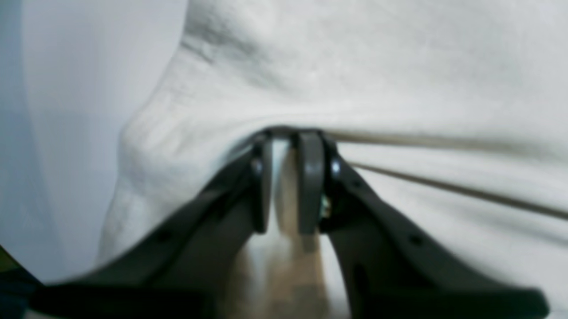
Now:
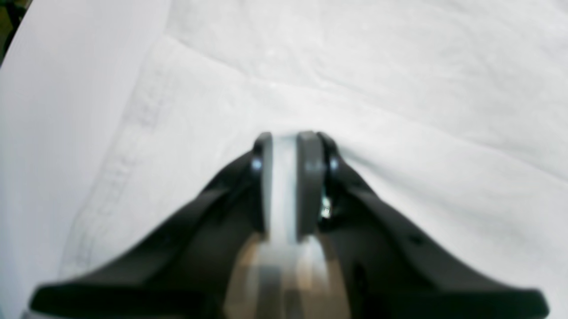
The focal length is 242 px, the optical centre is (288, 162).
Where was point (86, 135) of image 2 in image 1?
out of view
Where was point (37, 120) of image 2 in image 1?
out of view
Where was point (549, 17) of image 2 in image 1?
out of view
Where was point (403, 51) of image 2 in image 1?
out of view
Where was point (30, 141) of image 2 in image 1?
out of view
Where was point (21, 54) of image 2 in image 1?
out of view
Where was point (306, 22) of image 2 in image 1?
out of view
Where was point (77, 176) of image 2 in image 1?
out of view
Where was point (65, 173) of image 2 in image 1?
out of view
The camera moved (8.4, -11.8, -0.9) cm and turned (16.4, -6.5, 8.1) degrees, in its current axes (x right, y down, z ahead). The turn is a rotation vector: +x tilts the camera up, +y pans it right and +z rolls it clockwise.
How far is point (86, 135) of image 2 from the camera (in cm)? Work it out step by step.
Match in image 1: out of view, so can't triangulate
Depth: about 14.6 cm
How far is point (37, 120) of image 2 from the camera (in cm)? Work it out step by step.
Match in image 1: out of view, so can't triangulate
Depth: about 15.7 cm
